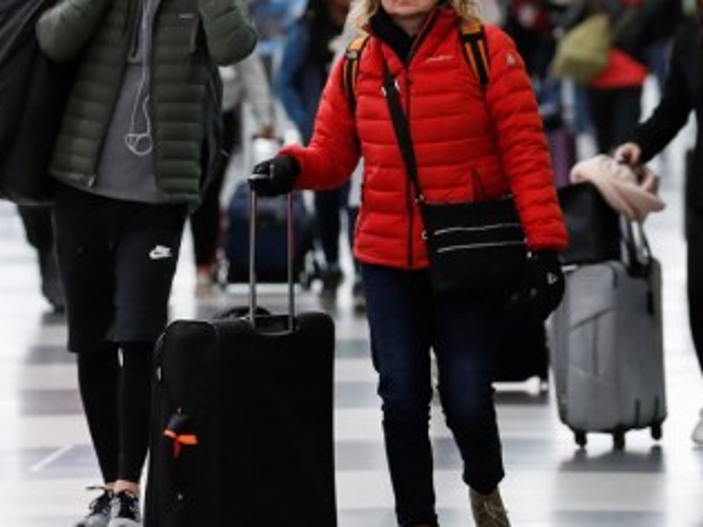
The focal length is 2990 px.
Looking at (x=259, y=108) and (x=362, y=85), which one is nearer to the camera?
(x=362, y=85)

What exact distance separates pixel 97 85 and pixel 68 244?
1.43ft

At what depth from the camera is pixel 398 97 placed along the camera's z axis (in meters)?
7.17

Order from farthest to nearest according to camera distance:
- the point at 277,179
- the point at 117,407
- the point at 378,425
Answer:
the point at 378,425
the point at 117,407
the point at 277,179

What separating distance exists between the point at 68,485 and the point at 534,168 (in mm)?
2810

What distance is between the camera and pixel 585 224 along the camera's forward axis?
33.8 ft

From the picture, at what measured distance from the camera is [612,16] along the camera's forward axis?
18045 mm

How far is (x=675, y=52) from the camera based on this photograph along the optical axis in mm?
9793

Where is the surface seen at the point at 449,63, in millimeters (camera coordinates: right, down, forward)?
(236, -480, 7173)

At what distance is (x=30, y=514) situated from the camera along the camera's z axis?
8.85 metres

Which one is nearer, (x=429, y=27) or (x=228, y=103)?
(x=429, y=27)

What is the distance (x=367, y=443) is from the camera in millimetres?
10208

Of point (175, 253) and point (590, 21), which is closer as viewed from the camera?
point (175, 253)

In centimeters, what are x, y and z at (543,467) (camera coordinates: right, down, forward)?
(62, 66, 971)

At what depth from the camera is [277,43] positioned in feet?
103

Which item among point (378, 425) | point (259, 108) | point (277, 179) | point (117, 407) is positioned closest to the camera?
point (277, 179)

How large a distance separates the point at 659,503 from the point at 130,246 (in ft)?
6.27

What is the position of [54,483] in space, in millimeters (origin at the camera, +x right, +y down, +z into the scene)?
(-935, 693, 9487)

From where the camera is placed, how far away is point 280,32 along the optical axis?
31827 millimetres

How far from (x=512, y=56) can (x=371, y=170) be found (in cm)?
44

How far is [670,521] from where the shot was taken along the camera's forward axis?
338 inches

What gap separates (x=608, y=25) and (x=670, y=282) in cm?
259

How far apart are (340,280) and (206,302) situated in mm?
788
